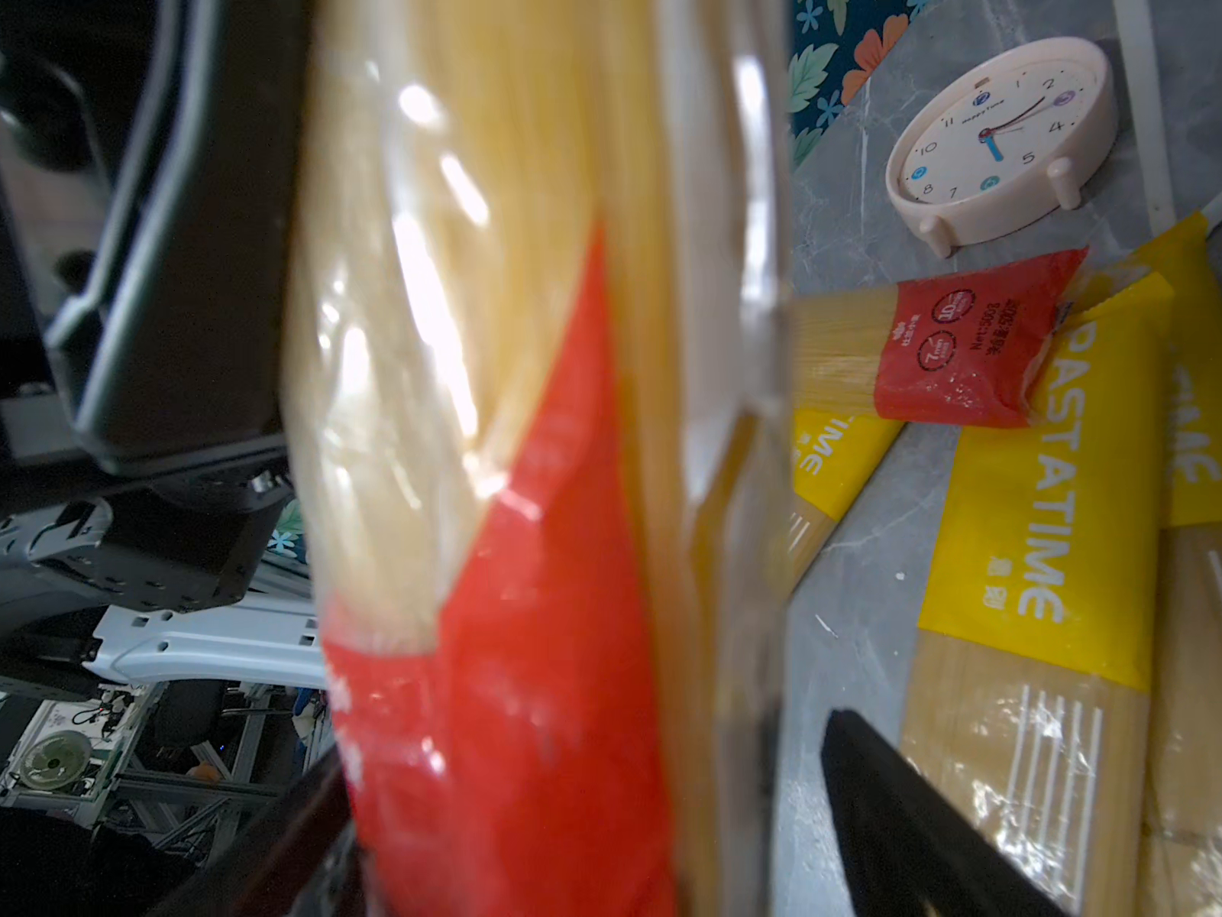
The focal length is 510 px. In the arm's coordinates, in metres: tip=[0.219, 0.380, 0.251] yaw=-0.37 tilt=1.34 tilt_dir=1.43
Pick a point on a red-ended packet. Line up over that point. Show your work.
Red-ended packet: at (932, 351)
Where the gripper would land: (1000, 867)
Offset right in the picture ≈ 0.083 m (as if seen from straight overhead; perspective puts the point's pixel left of the landing spot)
Offset up in the picture ≈ 0.194 m
Picture right, in the arm's axes = (cos(yaw), sin(yaw)) = (cos(-0.37), sin(-0.37)) = (0.932, -0.362)
Picture up, in the arm's axes = (-sin(yaw), cos(yaw)) = (0.362, 0.932)
Move = offset right * picture right + offset up * picture up = 0.083 * (0.932, -0.362) + 0.194 * (0.362, 0.932) = (0.148, 0.151) m
Target = tip + move = (0.219, 0.380) + (0.148, 0.151) = (0.367, 0.531) m
Distance to move = sqrt(0.148^2 + 0.151^2) = 0.211 m
Lined up before moving (within 0.02 m)? 0.211 >= 0.02, so no
